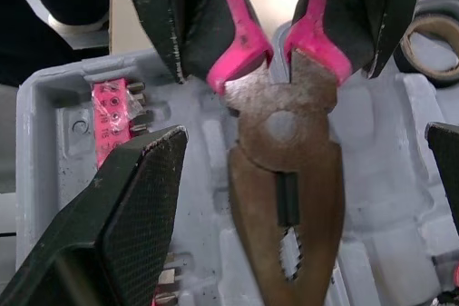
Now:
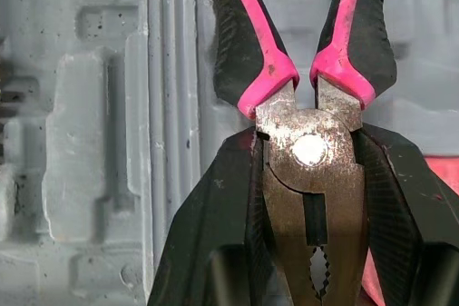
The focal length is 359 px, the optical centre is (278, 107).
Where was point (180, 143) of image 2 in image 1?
hidden
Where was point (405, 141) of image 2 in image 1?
on the gripper
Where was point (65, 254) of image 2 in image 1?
out of view
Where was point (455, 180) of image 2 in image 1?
out of view
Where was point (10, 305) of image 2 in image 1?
out of view
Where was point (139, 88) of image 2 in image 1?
hidden
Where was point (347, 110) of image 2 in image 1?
moved
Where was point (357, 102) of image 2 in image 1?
moved
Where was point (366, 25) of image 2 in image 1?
moved
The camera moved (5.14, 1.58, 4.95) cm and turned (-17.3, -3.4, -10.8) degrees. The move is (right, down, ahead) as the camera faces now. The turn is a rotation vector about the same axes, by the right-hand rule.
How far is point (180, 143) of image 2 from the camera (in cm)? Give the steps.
In image 1: hidden, so can't triangulate
Estimated depth ≈ 11.9 cm
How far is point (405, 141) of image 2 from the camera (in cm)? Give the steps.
In image 1: it moves with the camera, so can't triangulate
Estimated depth ≈ 7.9 cm
